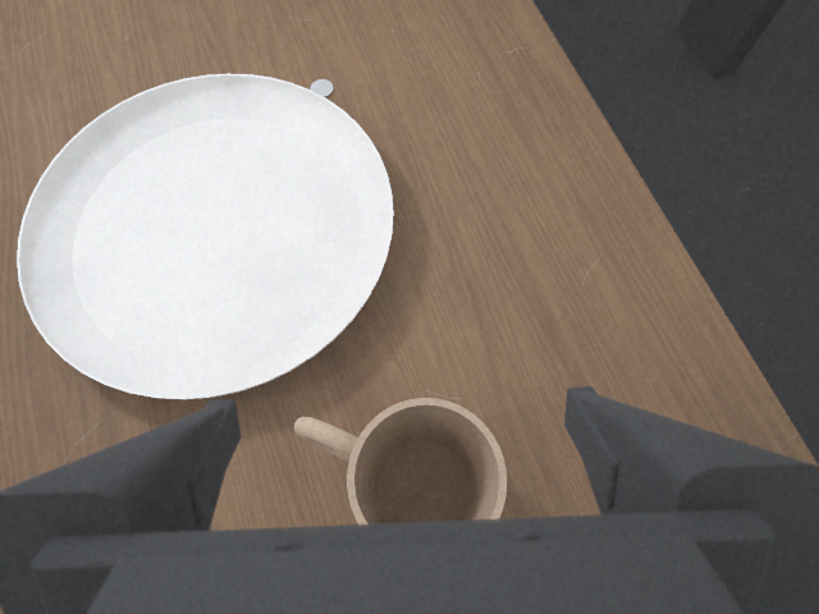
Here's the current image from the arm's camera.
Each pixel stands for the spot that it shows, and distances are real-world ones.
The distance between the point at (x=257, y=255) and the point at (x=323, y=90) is 15.8 cm.
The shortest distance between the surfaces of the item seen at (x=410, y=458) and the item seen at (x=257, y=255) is 3.9 cm.
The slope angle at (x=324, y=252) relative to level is 0 deg.
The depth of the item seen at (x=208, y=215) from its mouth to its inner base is 2.2 cm.
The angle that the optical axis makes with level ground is 68 deg.
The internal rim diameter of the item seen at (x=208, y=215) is 24.8 cm.
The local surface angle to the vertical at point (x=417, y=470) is 90 deg.
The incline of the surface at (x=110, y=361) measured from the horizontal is 32 deg.
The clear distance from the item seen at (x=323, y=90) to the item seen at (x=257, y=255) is 2.7 cm.
